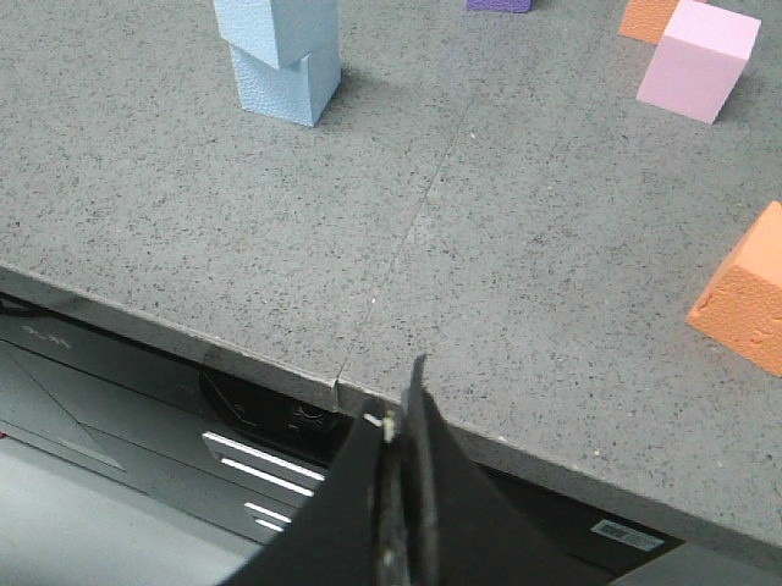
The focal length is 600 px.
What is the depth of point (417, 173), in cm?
43.8
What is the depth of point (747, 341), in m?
0.347
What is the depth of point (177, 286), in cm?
37.3
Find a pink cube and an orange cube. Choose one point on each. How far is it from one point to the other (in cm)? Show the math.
Pink cube: at (698, 60), depth: about 44.8 cm
Orange cube: at (747, 299), depth: about 32.9 cm
Difference in the image plane: about 17.6 cm
Depth difference = 44.8 - 32.9 = 11.9 cm
Total distance = sqrt(difference in the image plane^2 + depth difference^2) = sqrt(17.6^2 + 11.9^2) = 21.2 cm
